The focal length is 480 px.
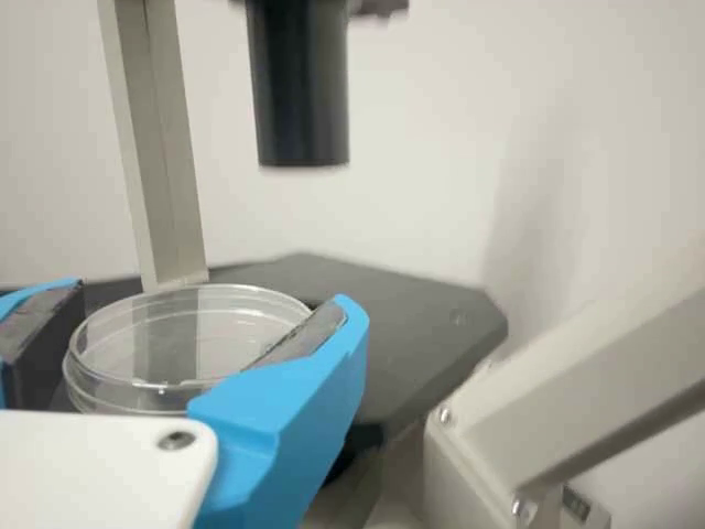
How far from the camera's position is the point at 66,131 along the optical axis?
72.6cm

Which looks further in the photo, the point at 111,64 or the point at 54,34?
the point at 54,34

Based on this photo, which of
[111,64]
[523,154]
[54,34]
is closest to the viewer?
[111,64]

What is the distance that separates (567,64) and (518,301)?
0.17m

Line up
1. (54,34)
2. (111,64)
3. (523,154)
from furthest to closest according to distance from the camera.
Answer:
(54,34)
(523,154)
(111,64)

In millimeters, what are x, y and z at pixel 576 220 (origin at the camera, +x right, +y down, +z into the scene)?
(158, -31, 334)

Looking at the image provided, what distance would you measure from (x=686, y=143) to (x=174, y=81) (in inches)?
12.07

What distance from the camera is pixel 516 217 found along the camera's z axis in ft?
1.22

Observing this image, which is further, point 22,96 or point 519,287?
point 22,96

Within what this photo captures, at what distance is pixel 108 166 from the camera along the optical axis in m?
0.72

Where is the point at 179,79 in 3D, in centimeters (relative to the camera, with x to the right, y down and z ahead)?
(-10.0, -11.1, 28.8)

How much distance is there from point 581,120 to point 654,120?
4.3 cm

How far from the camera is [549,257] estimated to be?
35.3cm

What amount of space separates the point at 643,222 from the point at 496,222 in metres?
0.10

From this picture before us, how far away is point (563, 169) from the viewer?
13.29 inches

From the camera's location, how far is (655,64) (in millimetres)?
299

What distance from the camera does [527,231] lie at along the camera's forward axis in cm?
36.4

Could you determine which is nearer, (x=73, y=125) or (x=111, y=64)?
(x=111, y=64)

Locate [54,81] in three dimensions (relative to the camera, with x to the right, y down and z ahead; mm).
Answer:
(-428, -270, 707)

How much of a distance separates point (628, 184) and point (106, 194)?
69.9 centimetres

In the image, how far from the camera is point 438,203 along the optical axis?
1.397 feet

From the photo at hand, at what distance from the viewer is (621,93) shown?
30.9cm

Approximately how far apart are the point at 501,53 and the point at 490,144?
0.220 ft
